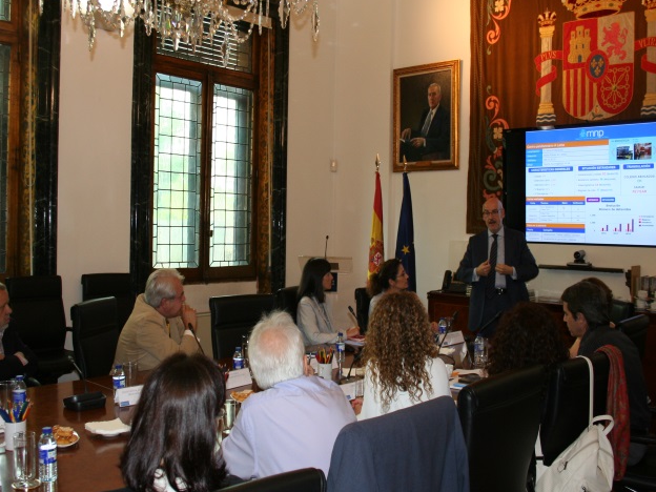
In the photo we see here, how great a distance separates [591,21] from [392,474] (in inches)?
204

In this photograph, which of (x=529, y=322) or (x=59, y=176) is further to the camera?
(x=59, y=176)

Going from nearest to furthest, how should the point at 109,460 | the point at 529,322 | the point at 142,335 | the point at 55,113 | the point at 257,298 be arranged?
the point at 109,460, the point at 529,322, the point at 142,335, the point at 257,298, the point at 55,113

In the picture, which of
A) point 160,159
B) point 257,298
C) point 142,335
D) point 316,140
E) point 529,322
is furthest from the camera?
point 316,140

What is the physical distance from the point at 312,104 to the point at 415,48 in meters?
1.17

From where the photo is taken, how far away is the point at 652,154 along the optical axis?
5455mm

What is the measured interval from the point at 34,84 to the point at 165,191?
1.49 meters

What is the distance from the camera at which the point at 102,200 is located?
5.72 meters

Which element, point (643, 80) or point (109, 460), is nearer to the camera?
point (109, 460)

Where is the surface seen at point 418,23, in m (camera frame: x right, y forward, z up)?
(0.88, 7.07, 2.16)

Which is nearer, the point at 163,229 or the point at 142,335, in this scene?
the point at 142,335

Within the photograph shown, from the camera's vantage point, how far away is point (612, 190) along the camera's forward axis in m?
5.69

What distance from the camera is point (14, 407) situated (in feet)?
7.47

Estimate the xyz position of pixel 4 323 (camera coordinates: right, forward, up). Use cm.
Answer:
(-161, 356, -38)

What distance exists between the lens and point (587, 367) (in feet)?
8.84

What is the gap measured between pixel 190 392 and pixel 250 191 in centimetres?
565

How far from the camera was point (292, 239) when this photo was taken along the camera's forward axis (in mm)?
7264

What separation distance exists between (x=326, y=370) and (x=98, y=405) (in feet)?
3.41

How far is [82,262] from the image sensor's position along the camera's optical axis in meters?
5.59

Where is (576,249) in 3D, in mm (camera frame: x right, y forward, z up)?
(2052, 6030, -31)

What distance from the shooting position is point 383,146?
24.1ft

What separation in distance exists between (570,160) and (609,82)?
0.68 m

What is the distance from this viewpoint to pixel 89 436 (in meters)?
2.45
